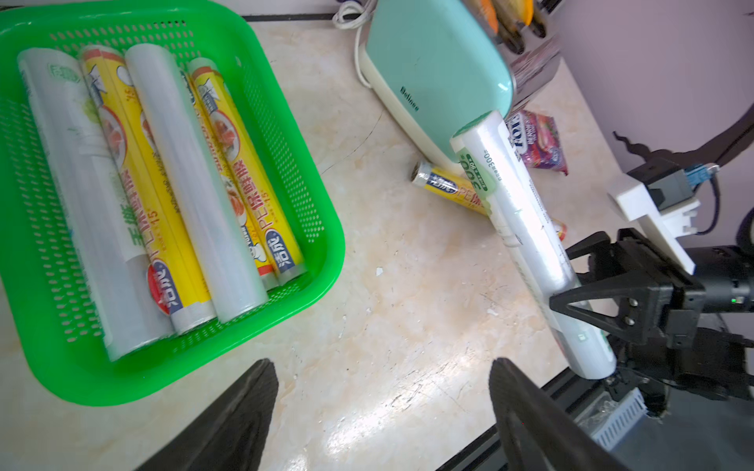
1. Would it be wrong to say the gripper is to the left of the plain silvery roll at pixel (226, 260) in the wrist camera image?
Yes.
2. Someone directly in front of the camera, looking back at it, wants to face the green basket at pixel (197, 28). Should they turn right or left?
Right.
